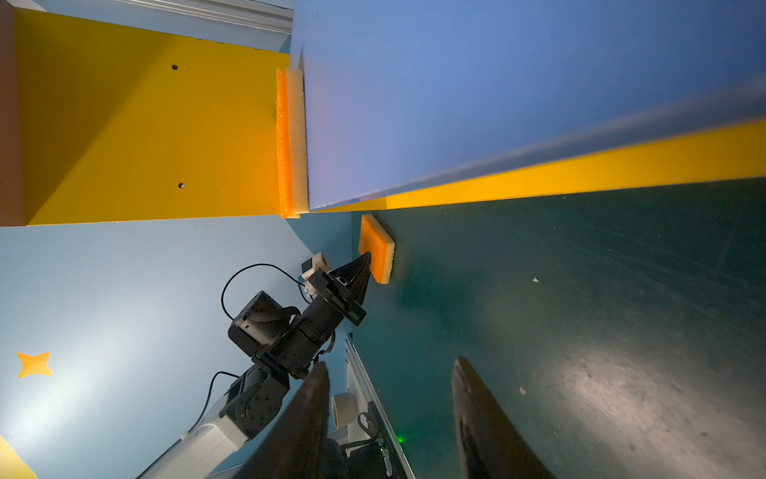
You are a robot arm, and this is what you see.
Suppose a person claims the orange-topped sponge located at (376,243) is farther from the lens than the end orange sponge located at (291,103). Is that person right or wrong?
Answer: right
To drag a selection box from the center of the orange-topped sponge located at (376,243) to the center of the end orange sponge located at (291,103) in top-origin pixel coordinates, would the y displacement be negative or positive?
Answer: negative
